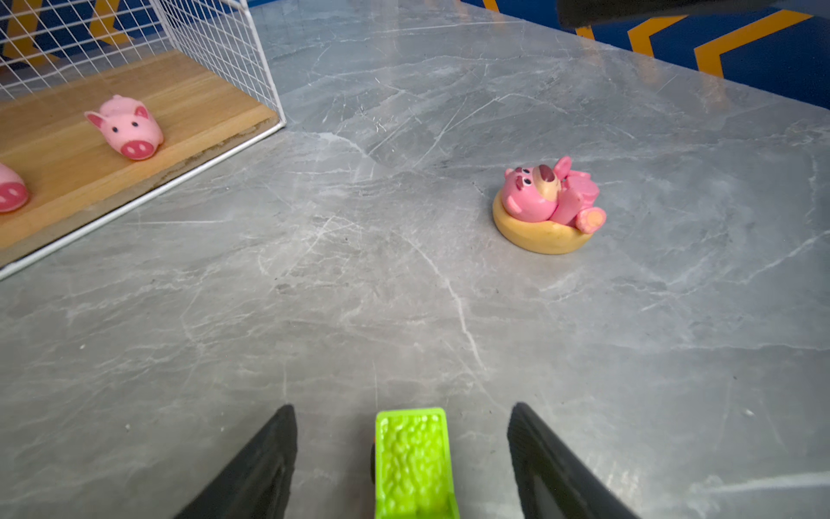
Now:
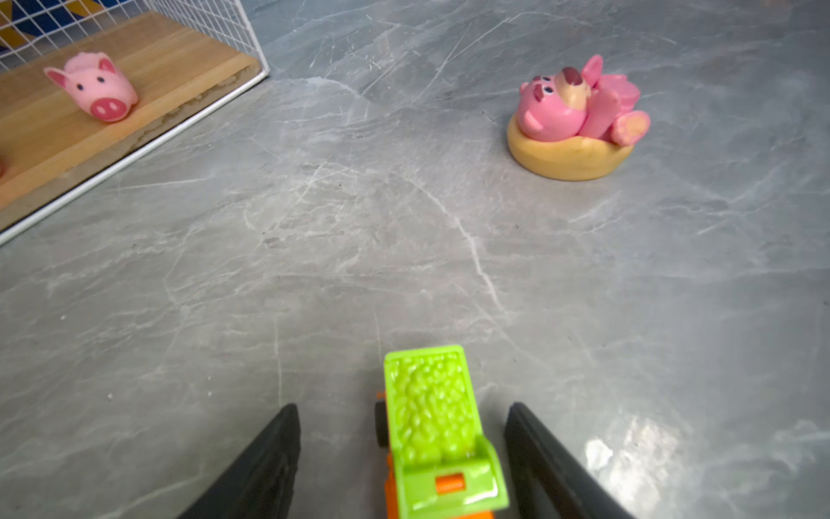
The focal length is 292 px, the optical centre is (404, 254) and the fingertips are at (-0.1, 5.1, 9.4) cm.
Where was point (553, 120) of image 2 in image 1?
[530, 206]
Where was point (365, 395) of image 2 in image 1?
[362, 437]
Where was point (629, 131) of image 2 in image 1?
[590, 222]
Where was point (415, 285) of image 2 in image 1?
[409, 338]
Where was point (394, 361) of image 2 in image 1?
[384, 419]
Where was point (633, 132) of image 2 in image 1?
[593, 224]
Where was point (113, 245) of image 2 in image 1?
[132, 279]
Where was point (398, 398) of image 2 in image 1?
[385, 454]
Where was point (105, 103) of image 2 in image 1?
[136, 144]
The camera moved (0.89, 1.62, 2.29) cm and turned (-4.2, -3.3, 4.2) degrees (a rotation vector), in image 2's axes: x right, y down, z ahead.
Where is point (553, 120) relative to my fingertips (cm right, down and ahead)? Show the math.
In image 1: (530, 206)
Lens distortion: small, but non-square pixels can throw off triangulation
Depth ≈ 13.9 cm
Right of the camera ≈ 7.1 cm
Down from the camera ≈ -6.0 cm
Offset = (right, down, depth) - fingertips = (7.1, -6.0, 13.9) - (-0.1, 5.1, 9.4) = (7.2, -11.1, 4.5) cm
Would closing now pinch that exact spot? no
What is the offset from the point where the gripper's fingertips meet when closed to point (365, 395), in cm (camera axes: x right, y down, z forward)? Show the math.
In image 1: (362, 437)
Lens distortion: small
Corrected for the turn = (362, 437) rotated by (4.2, 3.3, -4.2) degrees = (393, 409)
Shift in x = 393 - 365 = 28 px
Pixels from centre = 393 - 404 = -11 px
Depth = (focal length · move right - pixels from centre · move ahead) / shift = (292 · 0.89 - (-11) · 2.29) / 28 = (259.88 - (-25.19)) / 28 = 285.07 / 28 = 10.2 cm
Right of the camera ≈ -1.4 cm
Down from the camera ≈ 4.6 cm
Offset = (right, down, depth) - fingertips = (-1.4, 4.6, 10.2) - (-0.1, 5.1, 9.4) = (-1.3, -0.5, 0.8) cm
Would closing now pinch that exact spot? maybe
